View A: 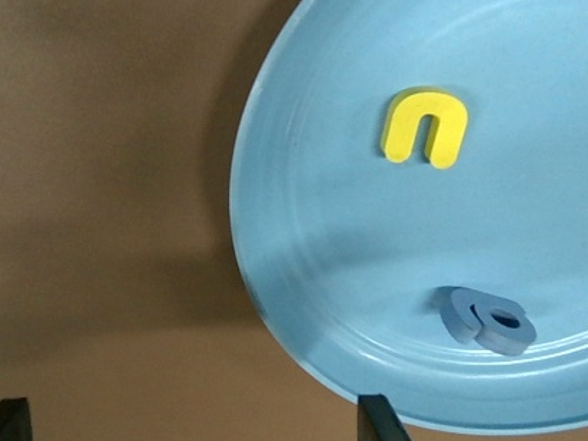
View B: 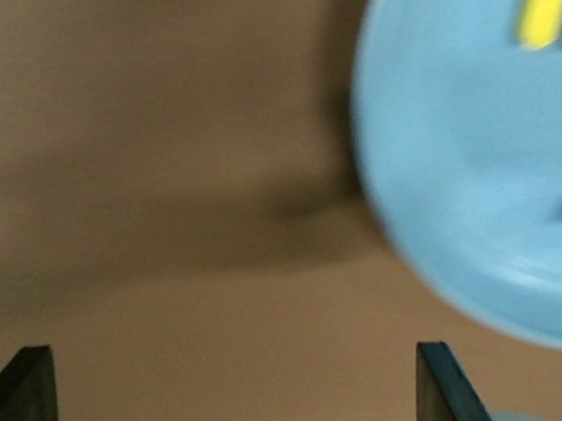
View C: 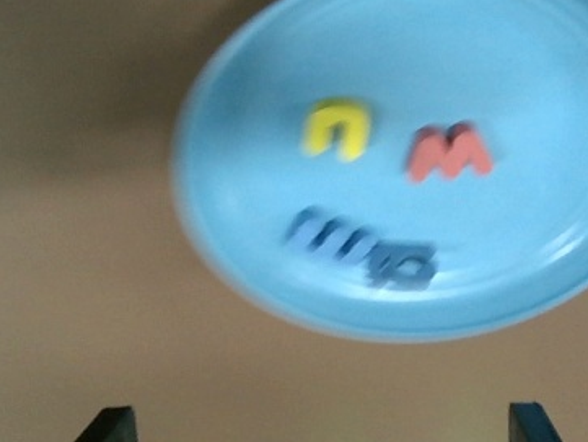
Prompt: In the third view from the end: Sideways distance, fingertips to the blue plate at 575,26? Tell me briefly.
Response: Close to 11.3 centimetres to the right.

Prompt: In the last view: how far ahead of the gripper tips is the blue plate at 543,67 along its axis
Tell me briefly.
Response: Approx. 8.9 centimetres.

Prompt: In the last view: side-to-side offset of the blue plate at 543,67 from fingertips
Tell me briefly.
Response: 7.9 centimetres to the right to line up with the blue plate at 543,67.

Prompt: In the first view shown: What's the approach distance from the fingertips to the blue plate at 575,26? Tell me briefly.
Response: About 1.2 centimetres.

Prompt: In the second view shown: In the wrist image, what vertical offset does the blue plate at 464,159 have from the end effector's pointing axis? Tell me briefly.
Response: Roughly 4.6 centimetres up.

